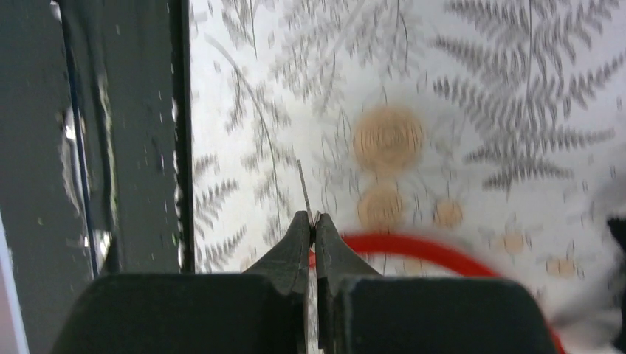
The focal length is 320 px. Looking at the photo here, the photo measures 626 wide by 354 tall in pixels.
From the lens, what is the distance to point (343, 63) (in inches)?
6.73

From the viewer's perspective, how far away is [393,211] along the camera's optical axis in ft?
0.622

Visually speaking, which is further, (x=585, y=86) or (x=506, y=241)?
(x=506, y=241)

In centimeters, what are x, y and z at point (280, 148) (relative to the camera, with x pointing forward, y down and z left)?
(18.5, -1.9, 2.1)

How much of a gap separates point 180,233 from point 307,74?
12.7cm

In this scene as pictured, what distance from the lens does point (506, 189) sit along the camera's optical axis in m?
0.181

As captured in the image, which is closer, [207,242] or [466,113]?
[466,113]

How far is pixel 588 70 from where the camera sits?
0.534 feet

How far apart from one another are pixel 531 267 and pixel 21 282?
336 mm

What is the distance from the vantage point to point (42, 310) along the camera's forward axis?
0.223 meters

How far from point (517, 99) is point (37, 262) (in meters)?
0.314

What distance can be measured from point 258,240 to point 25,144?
0.503 ft

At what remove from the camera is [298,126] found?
181 millimetres

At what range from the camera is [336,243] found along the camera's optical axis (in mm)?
104

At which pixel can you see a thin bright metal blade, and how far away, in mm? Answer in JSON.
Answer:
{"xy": [303, 188], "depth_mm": 190}

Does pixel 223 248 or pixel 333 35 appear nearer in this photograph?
pixel 333 35

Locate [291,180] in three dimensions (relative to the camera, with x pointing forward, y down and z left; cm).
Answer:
(19.0, 0.0, 1.5)

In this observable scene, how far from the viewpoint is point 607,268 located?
7.42 inches
